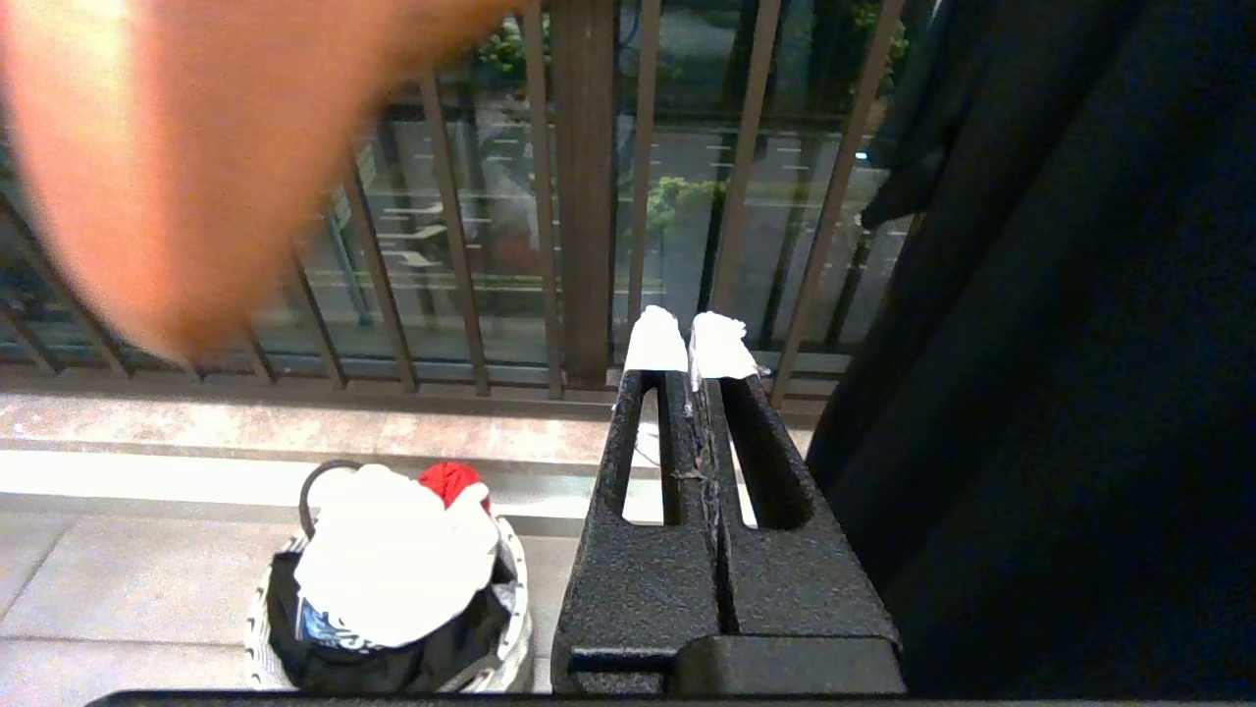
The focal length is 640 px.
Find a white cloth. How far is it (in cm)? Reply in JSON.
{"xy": [394, 566], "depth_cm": 78.3}
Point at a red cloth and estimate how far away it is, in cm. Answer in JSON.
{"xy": [446, 477], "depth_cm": 93.6}
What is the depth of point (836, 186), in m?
0.847
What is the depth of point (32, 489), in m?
1.244
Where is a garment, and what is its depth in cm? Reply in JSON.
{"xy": [412, 669], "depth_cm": 80.3}
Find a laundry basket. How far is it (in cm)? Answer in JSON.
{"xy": [498, 674], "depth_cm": 78.8}
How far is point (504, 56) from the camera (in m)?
0.746
